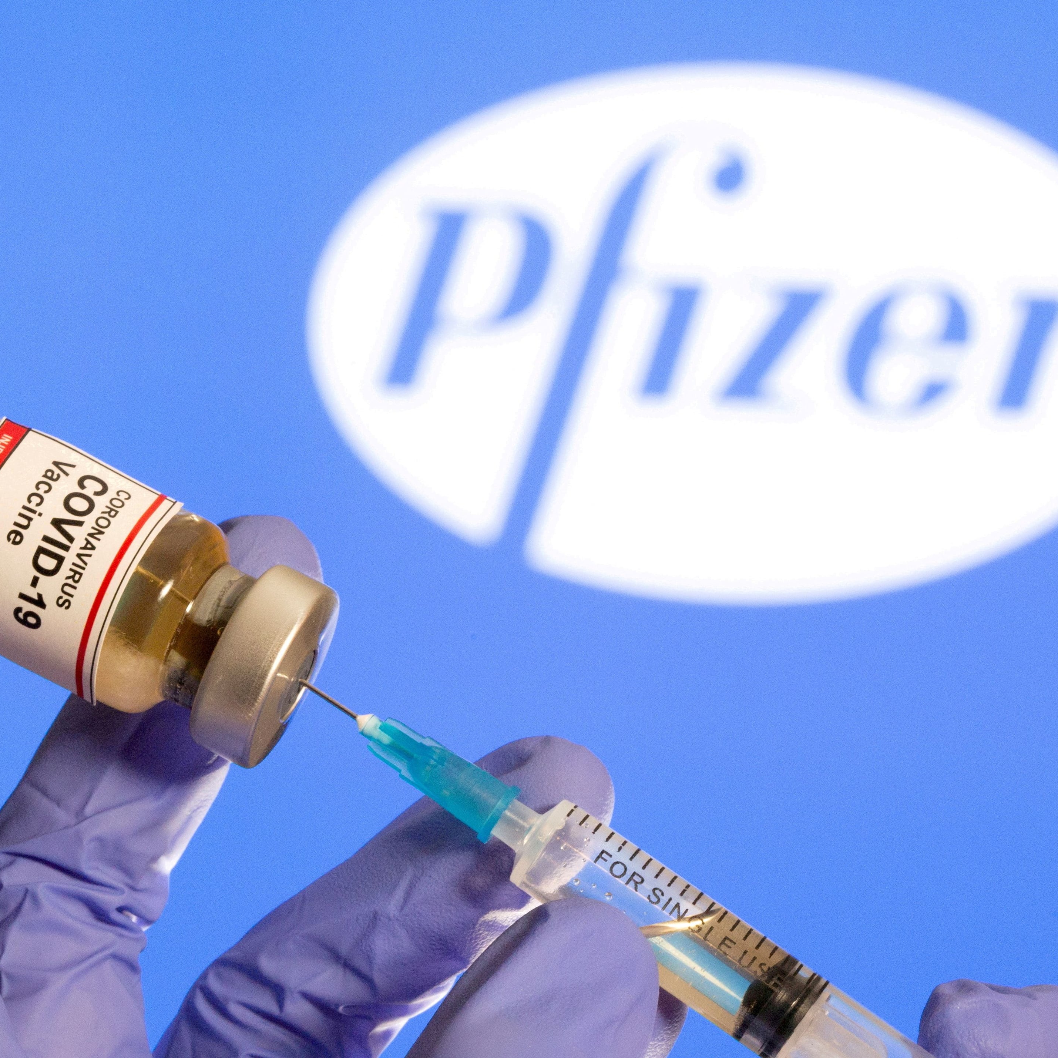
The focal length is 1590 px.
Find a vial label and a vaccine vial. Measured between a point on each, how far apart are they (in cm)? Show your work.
Vial label: at (39, 553), depth ≈ 11.5 cm
Vaccine vial: at (107, 585), depth ≈ 11.4 cm
Difference in the image plane ≈ 0.6 cm
Depth difference = 11.5 − 11.4 = 0.1 cm
Total distance = √(difference in the image plane² + depth difference²) = √(0.6² + 0.1²) = 0.6 cm
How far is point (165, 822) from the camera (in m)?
0.145
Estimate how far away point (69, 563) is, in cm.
11.4
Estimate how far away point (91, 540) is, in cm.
11.5
